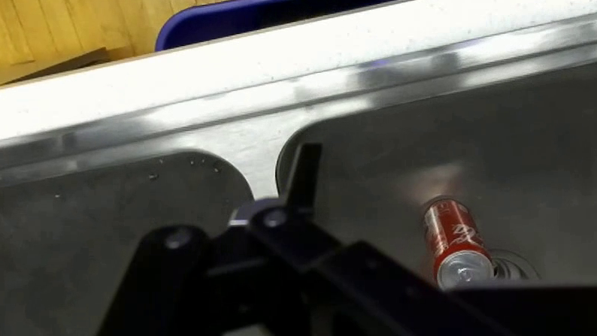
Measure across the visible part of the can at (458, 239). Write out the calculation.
Real span ≈ 5.6 cm
Edges: (427, 246), (479, 235)
Span in the image = √((479 − 427)² + (246 − 235)²) = 53 px
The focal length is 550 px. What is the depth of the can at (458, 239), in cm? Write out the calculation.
Distance from the camera = focal length × real span / span in the image = 550 × 5.6 / 53 = 58.1 cm
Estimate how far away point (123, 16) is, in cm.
124.7
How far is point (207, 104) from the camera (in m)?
0.425
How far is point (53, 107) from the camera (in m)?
0.422
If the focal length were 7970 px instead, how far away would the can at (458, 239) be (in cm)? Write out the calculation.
Distance from the camera = focal length × real span / span in the image = 7970 × 5.6 / 53 = 842.1 cm
